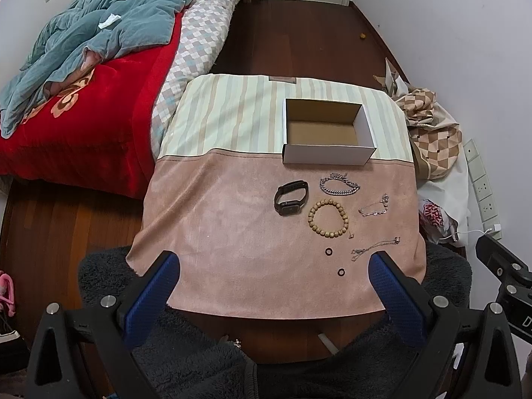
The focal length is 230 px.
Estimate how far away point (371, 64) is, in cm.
133.6
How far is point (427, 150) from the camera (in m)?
0.785
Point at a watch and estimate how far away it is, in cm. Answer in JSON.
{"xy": [290, 207], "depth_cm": 40.8}
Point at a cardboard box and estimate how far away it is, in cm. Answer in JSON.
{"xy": [322, 131], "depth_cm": 50.3}
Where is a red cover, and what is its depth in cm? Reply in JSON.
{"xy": [94, 144], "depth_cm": 48.2}
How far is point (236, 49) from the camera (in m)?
1.341
